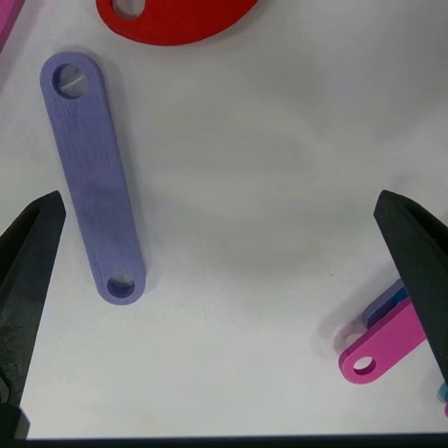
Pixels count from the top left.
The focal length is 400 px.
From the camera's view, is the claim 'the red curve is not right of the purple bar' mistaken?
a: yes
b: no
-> a
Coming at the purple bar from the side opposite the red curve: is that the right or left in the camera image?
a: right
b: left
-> b
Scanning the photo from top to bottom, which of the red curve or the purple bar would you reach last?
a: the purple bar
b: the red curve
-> a
